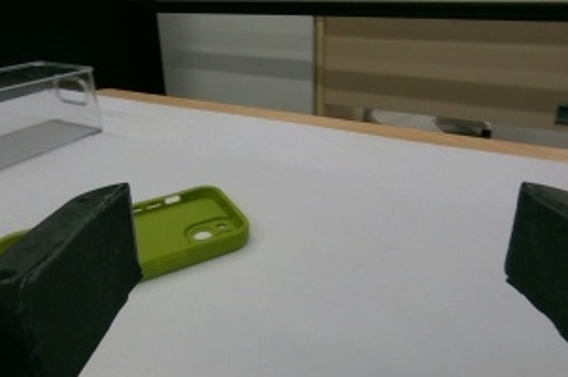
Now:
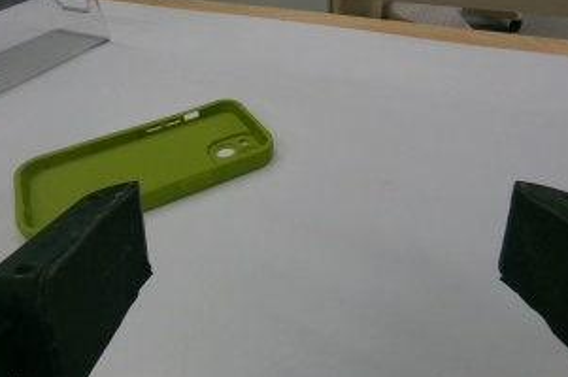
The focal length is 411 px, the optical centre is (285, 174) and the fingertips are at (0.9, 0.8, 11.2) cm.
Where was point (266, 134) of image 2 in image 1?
[242, 219]
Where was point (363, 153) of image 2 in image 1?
[336, 239]
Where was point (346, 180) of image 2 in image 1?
[319, 263]
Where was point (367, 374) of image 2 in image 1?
out of view
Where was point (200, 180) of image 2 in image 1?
[175, 259]
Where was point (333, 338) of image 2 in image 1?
out of view
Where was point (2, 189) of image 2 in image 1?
out of view
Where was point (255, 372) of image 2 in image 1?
out of view
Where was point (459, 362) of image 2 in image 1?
out of view
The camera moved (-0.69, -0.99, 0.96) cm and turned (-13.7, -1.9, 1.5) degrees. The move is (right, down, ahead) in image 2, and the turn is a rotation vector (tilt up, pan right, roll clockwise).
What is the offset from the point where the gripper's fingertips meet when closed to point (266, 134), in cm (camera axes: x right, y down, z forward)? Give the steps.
Match in image 1: (242, 219)
Lens distortion: small
Corrected for the turn = (242, 219) rotated by (13.7, 1.9, -1.5) degrees = (256, 121)
Disparity in y = 121 - 134 = -13 px
Pixels from centre = 121 - 174 = -53 px
Depth = (focal length · move down - pixels from centre · move ahead) / disparity = (411 · (-0.99) - (-53) · 0.96) / (-13) = (-406.89 - (-50.88)) / (-13) = -356.01 / (-13) = 27.4 cm
Right of the camera = (x - centre x) · depth / focal length = (266 - 285) · 27.4 / 411 = -1.3 cm
Down from the camera = (y - centre y) · depth / focal length = (134 - 174) · 27.4 / 411 = -2.7 cm
Offset = (right, down, depth) - fingertips = (-1.3, -2.7, 27.4) - (0.9, 0.8, 11.2) = (-2.2, -3.5, 16.2) cm
Between the fingers? no
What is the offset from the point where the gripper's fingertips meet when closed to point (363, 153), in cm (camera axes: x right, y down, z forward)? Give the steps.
Match in image 1: (336, 239)
Lens distortion: small
Corrected for the turn = (336, 239) rotated by (13.7, 1.9, -1.5) degrees = (350, 139)
Disparity in y = 139 - 153 = -14 px
Pixels from centre = 139 - 174 = -35 px
Depth = (focal length · move down - pixels from centre · move ahead) / disparity = (411 · (-0.99) - (-35) · 0.96) / (-14) = (-406.89 - (-33.6)) / (-14) = -373.29 / (-14) = 26.7 cm
Right of the camera = (x - centre x) · depth / focal length = (363 - 285) · 26.7 / 411 = 5.1 cm
Down from the camera = (y - centre y) · depth / focal length = (153 - 174) · 26.7 / 411 = -1.4 cm
Offset = (right, down, depth) - fingertips = (5.1, -1.4, 26.7) - (0.9, 0.8, 11.2) = (4.2, -2.2, 15.5) cm
Between the fingers? no
